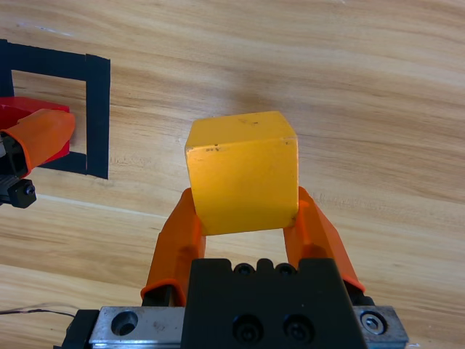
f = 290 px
<question>Width of the yellow cube located at <243, 156> please.
[A] 4 centimeters
[B] 1 centimeter
[C] 7 centimeters
[D] 2 centimeters</question>
<answer>[A] 4 centimeters</answer>
